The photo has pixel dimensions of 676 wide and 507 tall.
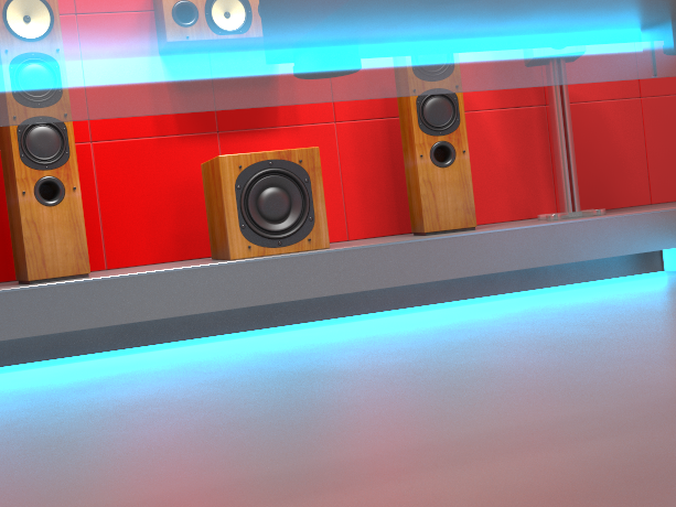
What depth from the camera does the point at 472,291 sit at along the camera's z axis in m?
3.64

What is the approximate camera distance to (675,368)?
1874mm

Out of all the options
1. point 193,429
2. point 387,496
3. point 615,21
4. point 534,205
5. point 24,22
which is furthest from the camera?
point 534,205

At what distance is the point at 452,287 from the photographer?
3614 millimetres

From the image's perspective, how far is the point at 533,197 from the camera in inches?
172

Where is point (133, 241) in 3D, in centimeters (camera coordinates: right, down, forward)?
(-80, -5, 384)

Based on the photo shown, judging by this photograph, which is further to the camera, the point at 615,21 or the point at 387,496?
the point at 387,496

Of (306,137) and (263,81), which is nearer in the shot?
(263,81)

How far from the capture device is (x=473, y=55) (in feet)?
2.50

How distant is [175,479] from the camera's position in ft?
4.76

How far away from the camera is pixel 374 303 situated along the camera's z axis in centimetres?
352

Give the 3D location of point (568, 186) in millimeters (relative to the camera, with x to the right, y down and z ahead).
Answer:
(909, -263, 3859)

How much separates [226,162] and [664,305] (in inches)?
58.6

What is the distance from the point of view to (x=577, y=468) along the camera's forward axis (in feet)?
4.19

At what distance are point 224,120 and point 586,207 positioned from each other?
1.70 metres

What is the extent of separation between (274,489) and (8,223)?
266 cm

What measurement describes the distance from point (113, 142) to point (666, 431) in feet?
9.31

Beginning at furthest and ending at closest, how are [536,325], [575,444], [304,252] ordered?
[304,252], [536,325], [575,444]

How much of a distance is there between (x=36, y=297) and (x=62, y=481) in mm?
1546

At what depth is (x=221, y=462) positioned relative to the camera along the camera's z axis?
1527mm

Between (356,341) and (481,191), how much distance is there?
1.69 m

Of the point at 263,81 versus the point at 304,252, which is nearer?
the point at 263,81

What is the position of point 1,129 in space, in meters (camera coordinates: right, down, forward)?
(-1.13, -0.42, 3.29)
